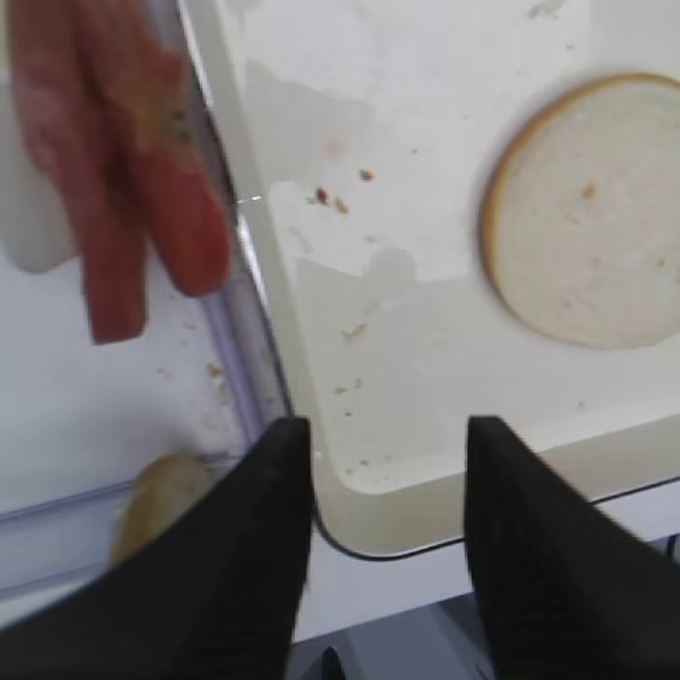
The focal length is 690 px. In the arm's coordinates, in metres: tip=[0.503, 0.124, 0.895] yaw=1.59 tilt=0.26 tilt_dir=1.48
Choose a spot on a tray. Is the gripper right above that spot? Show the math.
Tray: at (398, 340)
Spot straight below the gripper: (295, 258)
Error right in the image ≈ 0.035 m
Error up in the image ≈ -0.035 m
Image right, in the arm's axes = (cos(yaw), sin(yaw)) = (cos(1.59), sin(1.59)) = (-0.019, 1.000)
Image up, in the arm's axes = (-sin(yaw), cos(yaw)) = (-1.000, -0.019)
Move = error right * image right + error up * image up = 0.035 * (-0.019, 1.000) + (-0.035) * (-1.000, -0.019) = (0.034, 0.036) m
Target = tip + move = (0.503, 0.124) + (0.034, 0.036) = (0.537, 0.160) m
Length of the move = sqrt(0.034^2 + 0.036^2) = 0.050 m
Lined up (within 0.02 m)? 0.050 >= 0.02, so no
